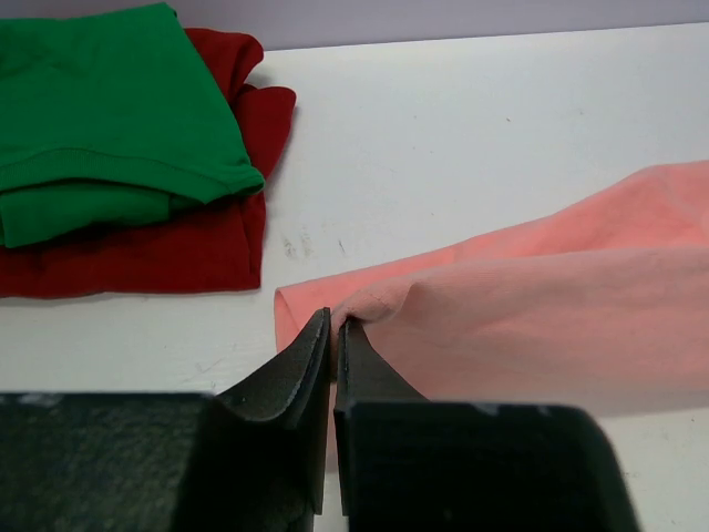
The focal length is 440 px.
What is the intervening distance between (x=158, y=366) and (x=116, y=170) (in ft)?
0.402

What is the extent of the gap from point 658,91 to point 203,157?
0.480m

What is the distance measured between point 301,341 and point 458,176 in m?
0.299

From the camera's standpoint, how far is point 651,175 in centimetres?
35.0

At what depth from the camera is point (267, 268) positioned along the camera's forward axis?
1.025 ft

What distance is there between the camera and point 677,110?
1.468 ft

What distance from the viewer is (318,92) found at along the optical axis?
1.398 ft

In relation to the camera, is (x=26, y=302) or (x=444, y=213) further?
(x=444, y=213)

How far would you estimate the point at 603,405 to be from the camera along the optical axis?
26.8 centimetres

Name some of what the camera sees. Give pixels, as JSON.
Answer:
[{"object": "cloth", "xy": [521, 310]}]

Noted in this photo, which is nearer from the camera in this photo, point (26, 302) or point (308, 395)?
point (308, 395)

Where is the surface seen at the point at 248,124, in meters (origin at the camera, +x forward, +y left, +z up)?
(0.365, 0.088, 0.122)

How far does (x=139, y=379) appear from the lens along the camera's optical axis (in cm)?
26.3

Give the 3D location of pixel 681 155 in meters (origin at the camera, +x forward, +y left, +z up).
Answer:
(0.409, -0.314, 0.108)

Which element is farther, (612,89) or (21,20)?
(612,89)

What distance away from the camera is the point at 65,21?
353 mm

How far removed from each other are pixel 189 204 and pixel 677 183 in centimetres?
38.1

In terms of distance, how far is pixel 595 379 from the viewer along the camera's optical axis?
0.263 meters
